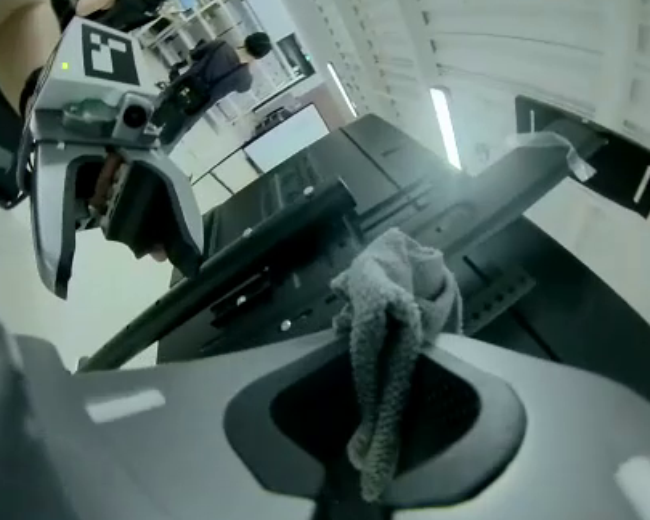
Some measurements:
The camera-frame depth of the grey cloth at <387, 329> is 8.8 centimetres.
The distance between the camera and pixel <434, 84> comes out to 182.2 centimetres.
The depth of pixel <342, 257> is 27.4 centimetres.
